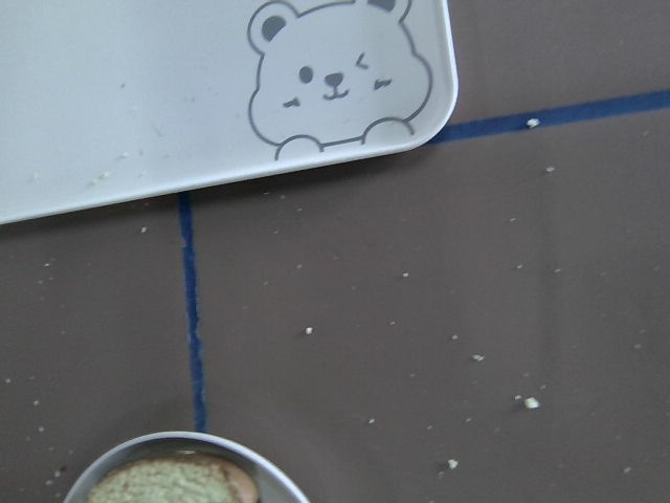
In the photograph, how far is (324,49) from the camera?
1.000 feet

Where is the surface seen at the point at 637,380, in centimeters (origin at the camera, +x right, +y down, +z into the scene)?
(16.8, 7.3, 26.9)

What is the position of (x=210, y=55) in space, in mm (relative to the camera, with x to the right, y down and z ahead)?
(-83, -129, 320)

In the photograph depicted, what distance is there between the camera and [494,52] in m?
0.28

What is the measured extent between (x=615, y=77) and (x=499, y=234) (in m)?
0.11

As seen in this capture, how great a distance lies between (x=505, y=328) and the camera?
0.930ft

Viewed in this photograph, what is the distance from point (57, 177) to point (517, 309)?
32.2 cm

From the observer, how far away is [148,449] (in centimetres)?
29.4

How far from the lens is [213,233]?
0.32 metres

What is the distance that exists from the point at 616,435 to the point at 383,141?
215 mm

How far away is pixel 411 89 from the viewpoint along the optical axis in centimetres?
29.3

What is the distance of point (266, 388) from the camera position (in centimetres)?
31.4

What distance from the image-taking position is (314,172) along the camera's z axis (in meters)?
0.31

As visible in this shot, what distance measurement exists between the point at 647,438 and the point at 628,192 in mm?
137

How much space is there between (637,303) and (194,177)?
0.913 feet

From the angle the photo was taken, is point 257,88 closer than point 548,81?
No

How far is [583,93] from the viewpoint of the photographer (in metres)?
0.28

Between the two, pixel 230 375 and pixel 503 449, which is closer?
pixel 503 449

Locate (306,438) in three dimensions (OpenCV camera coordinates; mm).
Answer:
(-19, 120, 308)

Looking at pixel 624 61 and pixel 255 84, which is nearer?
pixel 624 61

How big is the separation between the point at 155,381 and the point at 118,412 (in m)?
0.04
